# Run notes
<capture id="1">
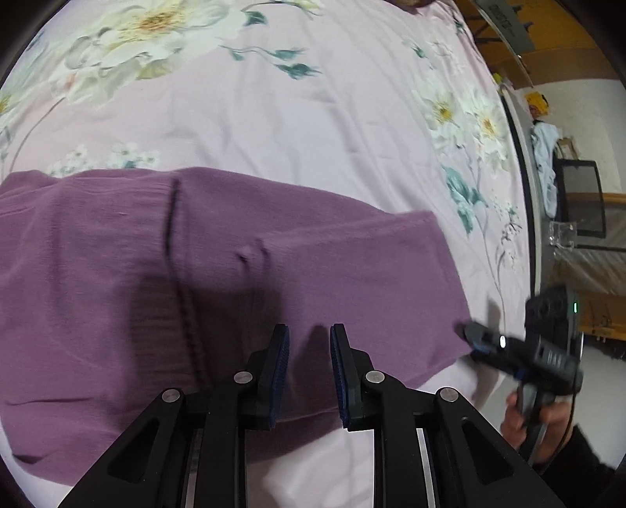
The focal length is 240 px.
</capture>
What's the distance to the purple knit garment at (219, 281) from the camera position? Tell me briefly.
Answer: Approximately 124 mm.
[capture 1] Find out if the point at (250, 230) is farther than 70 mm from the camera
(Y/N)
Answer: Y
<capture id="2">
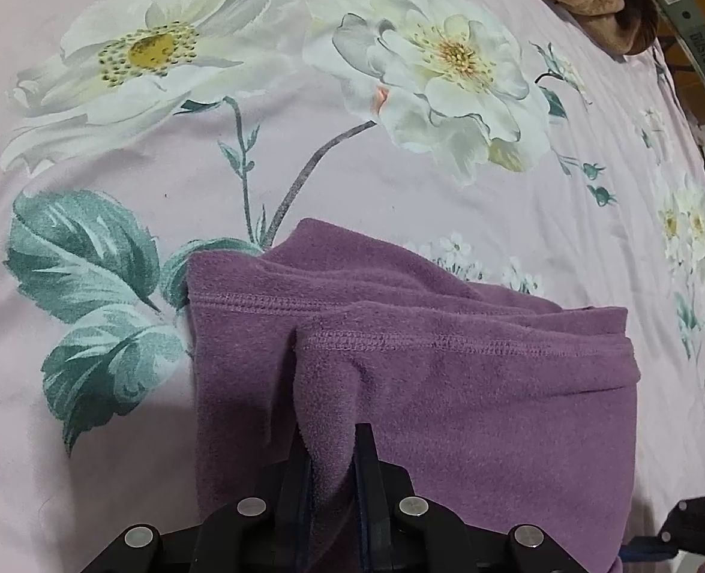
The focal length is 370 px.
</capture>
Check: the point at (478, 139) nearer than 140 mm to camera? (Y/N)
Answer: N
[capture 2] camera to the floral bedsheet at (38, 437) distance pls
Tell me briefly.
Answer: Its depth is about 96 mm.
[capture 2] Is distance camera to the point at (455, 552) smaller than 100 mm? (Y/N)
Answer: Y
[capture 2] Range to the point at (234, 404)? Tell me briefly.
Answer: Around 108 mm.
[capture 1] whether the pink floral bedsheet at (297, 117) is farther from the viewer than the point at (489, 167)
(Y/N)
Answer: N
